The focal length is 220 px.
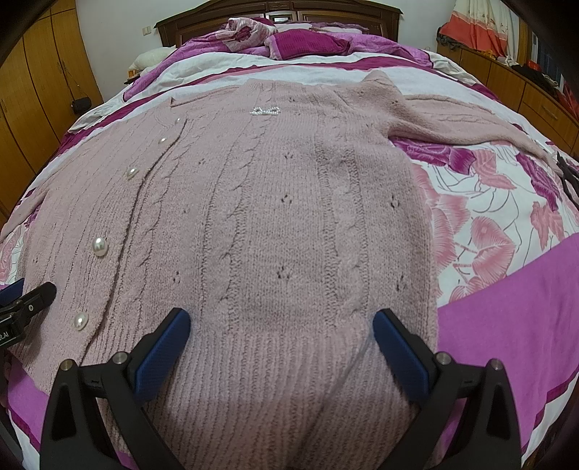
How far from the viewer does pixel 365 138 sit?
6.16 inches

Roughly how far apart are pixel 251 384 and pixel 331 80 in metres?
0.41

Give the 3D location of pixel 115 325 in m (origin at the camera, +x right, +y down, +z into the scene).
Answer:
(-0.091, 0.044, 0.093)

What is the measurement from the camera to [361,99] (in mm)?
197

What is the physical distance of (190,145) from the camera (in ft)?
0.60

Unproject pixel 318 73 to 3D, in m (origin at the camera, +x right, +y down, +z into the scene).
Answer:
(0.074, -0.329, 0.319)

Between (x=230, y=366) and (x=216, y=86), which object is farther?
(x=216, y=86)

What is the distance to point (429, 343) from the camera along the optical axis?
7.4 cm

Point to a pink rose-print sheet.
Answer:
[488, 224]

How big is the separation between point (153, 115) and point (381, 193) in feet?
1.26

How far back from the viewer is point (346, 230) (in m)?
0.12

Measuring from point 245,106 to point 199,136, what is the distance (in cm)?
8.5

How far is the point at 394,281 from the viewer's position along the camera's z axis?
0.322ft

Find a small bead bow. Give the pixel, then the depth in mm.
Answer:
[264,112], 214 mm

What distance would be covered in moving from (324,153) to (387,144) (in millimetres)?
54

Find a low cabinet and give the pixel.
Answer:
[535,97]

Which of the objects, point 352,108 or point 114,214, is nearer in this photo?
point 114,214

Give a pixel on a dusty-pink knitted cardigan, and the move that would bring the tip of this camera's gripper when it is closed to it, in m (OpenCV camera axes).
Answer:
[282,216], offset (0.001, -0.053, -0.007)

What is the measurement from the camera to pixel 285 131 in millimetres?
178

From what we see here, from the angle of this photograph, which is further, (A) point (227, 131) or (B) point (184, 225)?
(A) point (227, 131)

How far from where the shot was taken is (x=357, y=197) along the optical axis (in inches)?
4.99
